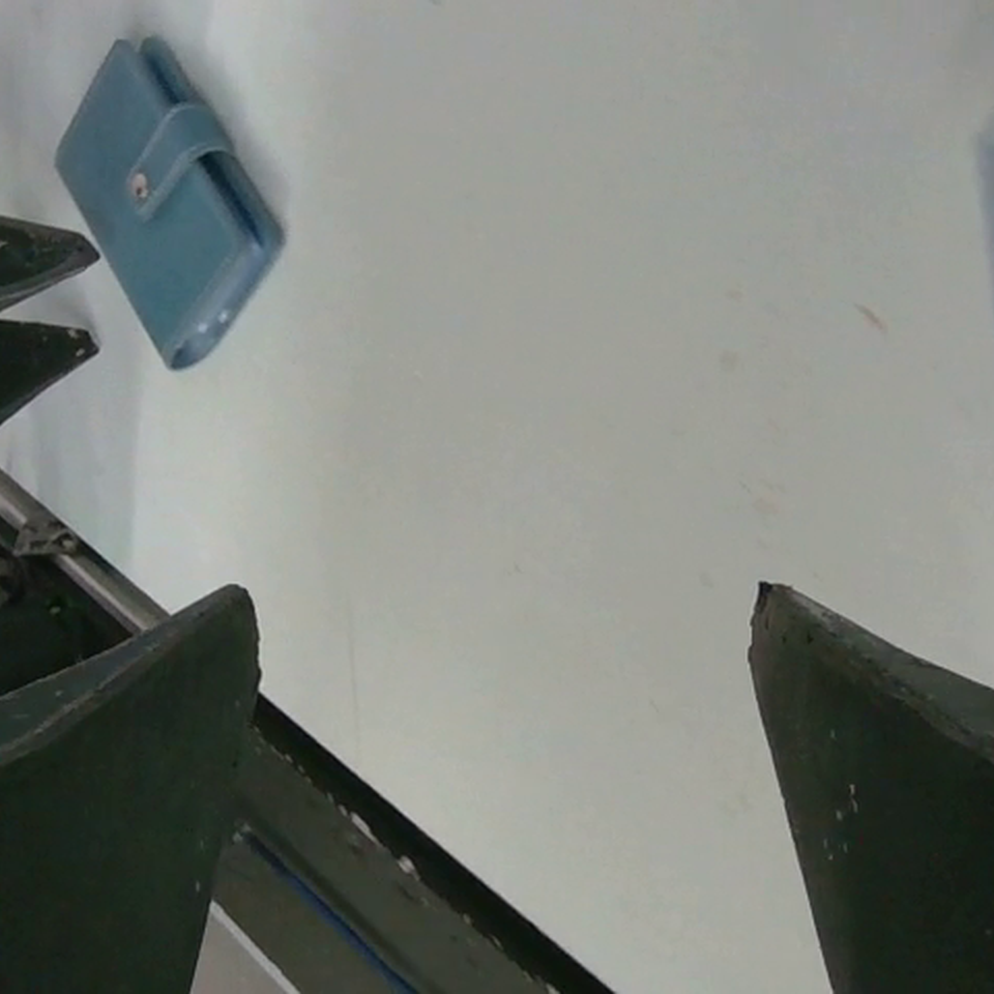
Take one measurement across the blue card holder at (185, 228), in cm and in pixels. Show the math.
True span: about 10.9 cm
Edges: (96, 75), (234, 316)
Span in pixels = sqrt((234 - 96)^2 + (316 - 75)^2) = 278 px
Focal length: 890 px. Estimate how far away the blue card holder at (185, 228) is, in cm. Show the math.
Depth = focal length * true span / span in pixels = 890 * 10.9 / 278 = 34.9 cm
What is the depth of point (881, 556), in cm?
22.4
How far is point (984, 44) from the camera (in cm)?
18.9
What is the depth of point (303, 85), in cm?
30.5
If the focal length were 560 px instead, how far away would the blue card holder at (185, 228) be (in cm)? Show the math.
Depth = focal length * true span / span in pixels = 560 * 10.9 / 278 = 22.0 cm
